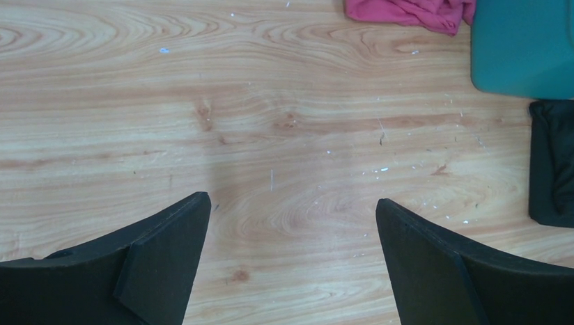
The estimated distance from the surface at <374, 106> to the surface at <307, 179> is 0.118 metres.
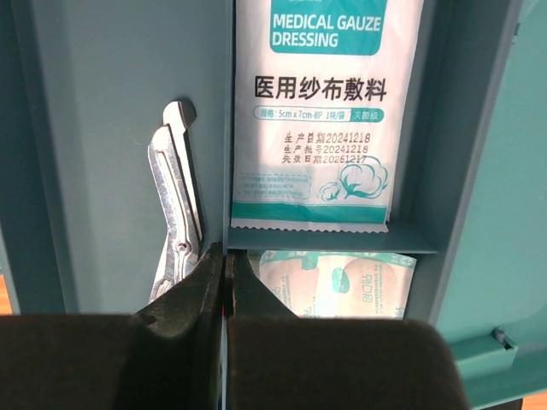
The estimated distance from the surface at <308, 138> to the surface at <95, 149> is 0.082 metres.
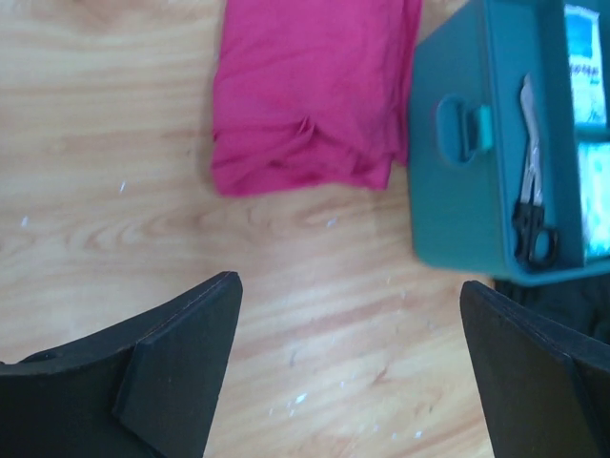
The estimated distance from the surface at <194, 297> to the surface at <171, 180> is 0.227 metres.
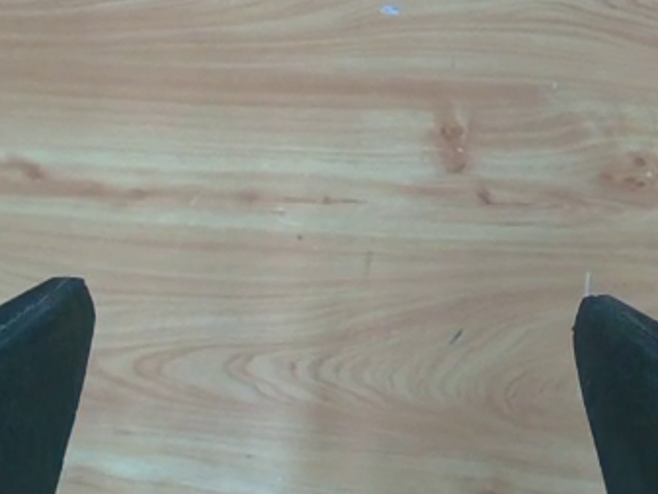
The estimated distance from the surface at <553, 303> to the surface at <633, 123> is 0.100 metres.
